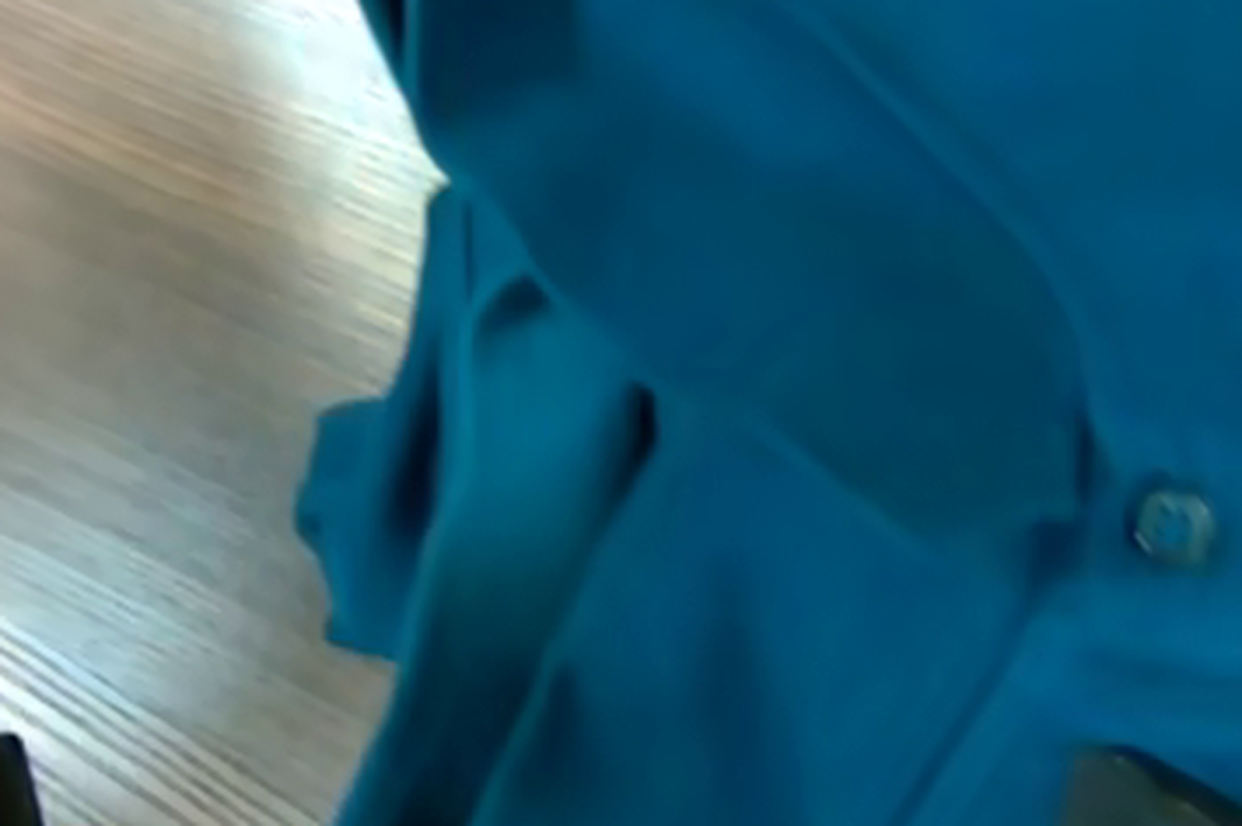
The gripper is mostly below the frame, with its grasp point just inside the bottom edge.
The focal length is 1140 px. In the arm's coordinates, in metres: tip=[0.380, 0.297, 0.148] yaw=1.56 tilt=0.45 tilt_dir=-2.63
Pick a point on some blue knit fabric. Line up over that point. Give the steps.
Blue knit fabric: pixel (736, 561)
Where the gripper would land: (707, 573)
Error right in the image ≈ 0.005 m
Error up in the image ≈ 0.002 m
Image right, in the arm's axes = (cos(yaw), sin(yaw)) = (cos(1.56), sin(1.56)) = (0.011, 1.000)
Image up, in the arm's axes = (-sin(yaw), cos(yaw)) = (-1.000, 0.011)
Move = error right × image right + error up × image up = 0.005 × (0.011, 1.000) + 0.002 × (-1.000, 0.011) = (-0.002, 0.005) m
Goal = tip + move = (0.380, 0.297) + (-0.002, 0.005) = (0.378, 0.302) m
Distance to move = √((-0.002)² + 0.005²) = 0.005 m
Already lined up (within 0.02 m)? 0.005 < 0.02, so yes
